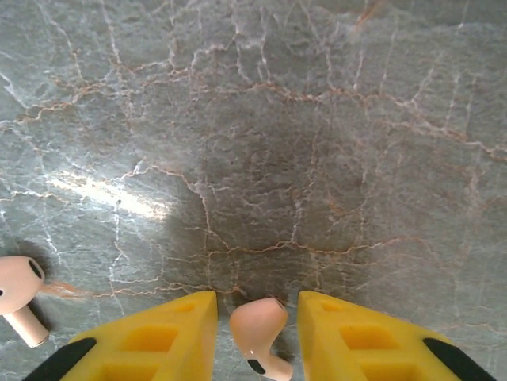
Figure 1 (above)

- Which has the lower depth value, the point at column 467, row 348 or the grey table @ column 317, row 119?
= grey table @ column 317, row 119
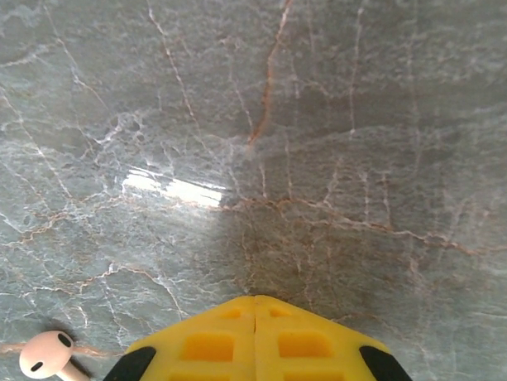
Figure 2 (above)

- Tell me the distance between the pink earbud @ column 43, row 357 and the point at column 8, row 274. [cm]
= 3.2
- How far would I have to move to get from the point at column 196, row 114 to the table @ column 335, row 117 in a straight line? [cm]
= 2.9
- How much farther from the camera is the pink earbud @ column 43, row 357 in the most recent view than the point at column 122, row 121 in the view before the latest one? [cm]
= 3.9
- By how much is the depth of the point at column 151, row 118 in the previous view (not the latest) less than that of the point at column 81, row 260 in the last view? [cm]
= 2.5
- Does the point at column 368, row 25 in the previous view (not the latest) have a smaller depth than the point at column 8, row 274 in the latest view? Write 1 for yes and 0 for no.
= 1
